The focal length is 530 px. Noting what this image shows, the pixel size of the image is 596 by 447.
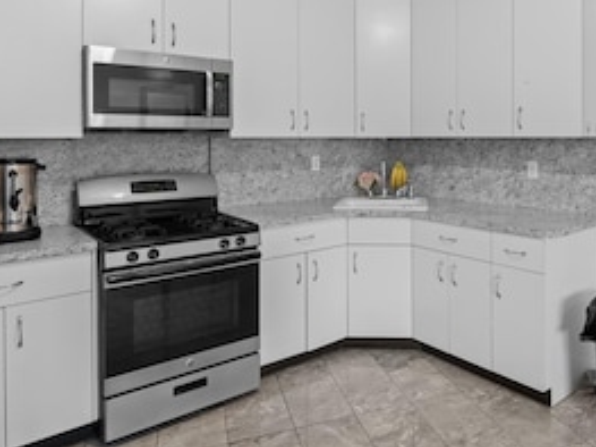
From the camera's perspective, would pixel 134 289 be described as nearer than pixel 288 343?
Yes

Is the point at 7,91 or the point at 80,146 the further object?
the point at 80,146

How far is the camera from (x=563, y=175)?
2.96 metres

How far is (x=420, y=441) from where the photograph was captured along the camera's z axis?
8.17 ft

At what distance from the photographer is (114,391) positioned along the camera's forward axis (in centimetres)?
264

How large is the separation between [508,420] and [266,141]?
7.40 feet

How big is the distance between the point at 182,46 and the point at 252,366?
68.9 inches

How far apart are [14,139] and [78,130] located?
14.0 inches

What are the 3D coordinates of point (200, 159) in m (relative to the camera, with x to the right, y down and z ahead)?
(-0.57, -0.43, 3.46)

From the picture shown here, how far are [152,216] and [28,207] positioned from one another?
666 mm

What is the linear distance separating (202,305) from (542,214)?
1.97 metres

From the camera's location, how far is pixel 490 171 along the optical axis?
345 centimetres

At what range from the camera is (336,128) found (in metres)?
3.53

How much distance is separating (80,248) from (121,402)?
71cm

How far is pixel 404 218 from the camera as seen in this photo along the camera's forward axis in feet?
10.8

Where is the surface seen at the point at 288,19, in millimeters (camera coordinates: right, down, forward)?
(-33, -1304, 3234)

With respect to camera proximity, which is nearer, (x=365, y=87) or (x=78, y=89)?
(x=78, y=89)

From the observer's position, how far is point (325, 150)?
396 cm

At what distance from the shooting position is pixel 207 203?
3.37 m

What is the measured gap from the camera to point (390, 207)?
338cm

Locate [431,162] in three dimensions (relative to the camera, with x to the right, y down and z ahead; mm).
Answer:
(1065, -491, 3939)
